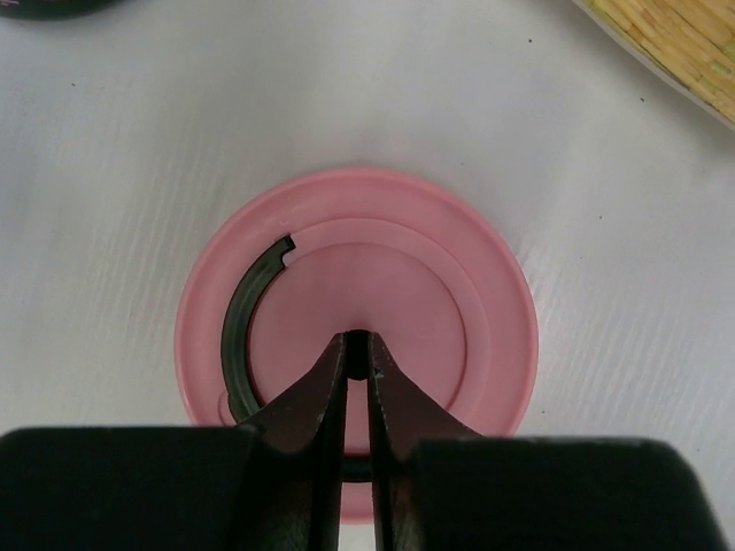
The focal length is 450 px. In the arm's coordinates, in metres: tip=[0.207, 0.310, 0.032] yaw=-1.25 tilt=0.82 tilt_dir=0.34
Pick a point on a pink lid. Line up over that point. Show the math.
Pink lid: at (394, 258)
Going straight down, the gripper lands at: (357, 331)
Gap right in the picture ≈ 0.013 m
Gap up in the picture ≈ 0.027 m
Picture right, in the arm's axes = (cos(yaw), sin(yaw)) = (cos(-1.25), sin(-1.25)) = (0.315, -0.949)
Picture up, in the arm's axes = (-sin(yaw), cos(yaw)) = (0.949, 0.315)
Move = gap right · picture right + gap up · picture up = 0.013 · (0.315, -0.949) + 0.027 · (0.949, 0.315) = (0.030, -0.004) m
Target = tip + move = (0.207, 0.310) + (0.030, -0.004) = (0.237, 0.306) m
Length of the move = √(0.030² + (-0.004)²) = 0.030 m
Lined up before moving (within 0.02 m)? 0.030 ≥ 0.02, so no
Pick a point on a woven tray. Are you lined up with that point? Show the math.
Woven tray: at (682, 39)
Going straight down, the gripper lands at: (357, 331)
Gap right in the picture ≈ 0.098 m
Gap up in the picture ≈ 0.096 m
Picture right, in the arm's axes = (cos(yaw), sin(yaw)) = (cos(-1.25), sin(-1.25)) = (0.315, -0.949)
Picture up, in the arm's axes = (-sin(yaw), cos(yaw)) = (0.949, 0.315)
Move = gap right · picture right + gap up · picture up = 0.098 · (0.315, -0.949) + 0.096 · (0.949, 0.315) = (0.122, -0.063) m
Target = tip + move = (0.207, 0.310) + (0.122, -0.063) = (0.329, 0.247) m
Length of the move = √(0.122² + (-0.063)²) = 0.137 m
Lined up (within 0.02 m)? 0.137 ≥ 0.02, so no
